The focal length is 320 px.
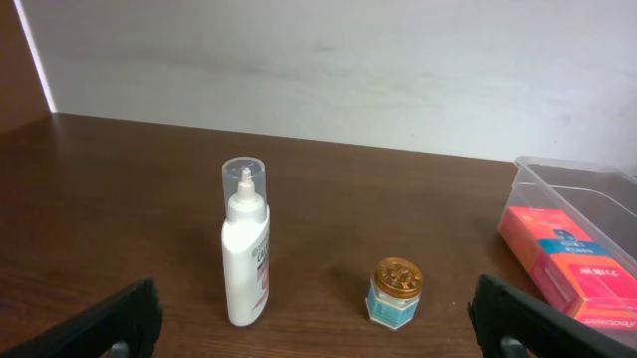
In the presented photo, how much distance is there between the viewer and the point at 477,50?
536 mm

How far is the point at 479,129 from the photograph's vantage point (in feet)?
1.986

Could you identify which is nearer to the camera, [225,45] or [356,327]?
[356,327]

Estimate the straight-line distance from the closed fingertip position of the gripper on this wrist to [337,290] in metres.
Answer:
0.232

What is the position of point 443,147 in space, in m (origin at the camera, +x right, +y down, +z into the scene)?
(0.240, -0.063, 0.629)

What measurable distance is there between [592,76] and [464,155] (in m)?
0.240

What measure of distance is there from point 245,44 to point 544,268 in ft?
1.768

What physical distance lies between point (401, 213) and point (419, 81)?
0.262 metres

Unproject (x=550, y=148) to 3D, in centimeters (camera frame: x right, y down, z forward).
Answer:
(44.2, -6.0, 61.4)

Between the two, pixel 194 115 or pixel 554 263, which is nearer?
pixel 554 263

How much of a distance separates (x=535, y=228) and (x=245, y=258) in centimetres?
32.0

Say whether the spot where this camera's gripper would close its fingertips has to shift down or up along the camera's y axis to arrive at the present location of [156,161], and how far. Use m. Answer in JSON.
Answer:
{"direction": "up", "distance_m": 0.062}

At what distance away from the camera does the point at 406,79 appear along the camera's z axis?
56.8 centimetres

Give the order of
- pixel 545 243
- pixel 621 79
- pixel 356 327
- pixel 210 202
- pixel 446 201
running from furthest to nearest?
pixel 621 79, pixel 446 201, pixel 210 202, pixel 545 243, pixel 356 327

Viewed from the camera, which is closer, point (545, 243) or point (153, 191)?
point (545, 243)

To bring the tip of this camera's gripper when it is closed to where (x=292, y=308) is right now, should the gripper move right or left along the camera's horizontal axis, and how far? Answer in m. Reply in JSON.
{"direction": "left", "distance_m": 0.024}

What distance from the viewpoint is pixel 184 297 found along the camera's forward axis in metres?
0.290

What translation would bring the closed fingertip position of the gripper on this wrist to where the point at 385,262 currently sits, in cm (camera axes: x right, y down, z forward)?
(5.8, 3.7, 18.4)

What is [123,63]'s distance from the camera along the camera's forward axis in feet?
1.944

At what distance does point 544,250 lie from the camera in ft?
1.072

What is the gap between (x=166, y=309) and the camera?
0.912ft

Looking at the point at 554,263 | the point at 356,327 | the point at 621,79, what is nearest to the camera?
the point at 356,327

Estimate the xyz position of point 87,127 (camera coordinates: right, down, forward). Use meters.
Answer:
(-0.431, -0.096, 0.591)

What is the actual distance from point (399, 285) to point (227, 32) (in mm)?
502

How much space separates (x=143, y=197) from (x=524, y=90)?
632 millimetres

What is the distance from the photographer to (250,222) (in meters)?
0.227

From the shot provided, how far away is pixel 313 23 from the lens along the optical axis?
53.6cm
